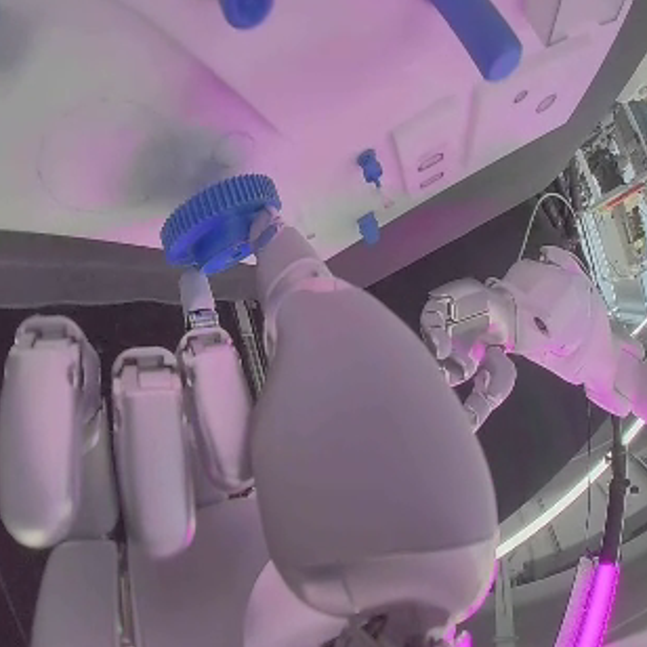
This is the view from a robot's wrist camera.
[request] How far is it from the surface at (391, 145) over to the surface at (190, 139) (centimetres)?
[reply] They're about 14.9 centimetres apart.
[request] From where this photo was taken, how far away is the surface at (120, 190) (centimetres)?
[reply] It's 11.7 centimetres away.
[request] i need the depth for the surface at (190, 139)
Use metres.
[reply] Its depth is about 0.117 metres.
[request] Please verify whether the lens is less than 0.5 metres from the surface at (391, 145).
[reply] yes
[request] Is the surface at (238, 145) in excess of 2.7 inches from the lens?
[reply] yes
